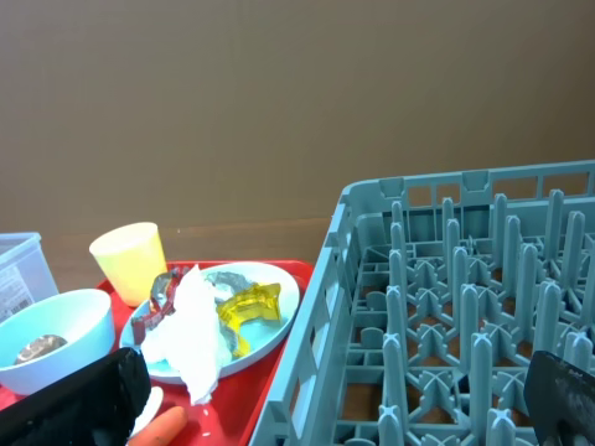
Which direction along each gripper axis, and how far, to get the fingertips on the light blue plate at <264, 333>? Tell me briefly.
Move 67 millimetres left, 185 millimetres down and 232 millimetres forward.
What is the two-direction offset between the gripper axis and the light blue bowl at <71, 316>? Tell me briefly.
Shift 282 millimetres left and 198 millimetres down.
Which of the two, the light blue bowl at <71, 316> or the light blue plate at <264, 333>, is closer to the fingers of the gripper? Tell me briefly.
The light blue plate — that one's closer.
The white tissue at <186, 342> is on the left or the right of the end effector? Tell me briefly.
The answer is left.
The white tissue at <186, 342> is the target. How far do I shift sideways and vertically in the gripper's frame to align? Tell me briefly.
It's 126 millimetres left and 163 millimetres down.
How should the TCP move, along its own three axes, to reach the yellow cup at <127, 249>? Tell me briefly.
You'd move 231 millimetres left, 142 millimetres down and 317 millimetres forward.
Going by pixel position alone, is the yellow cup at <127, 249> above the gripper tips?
Yes.
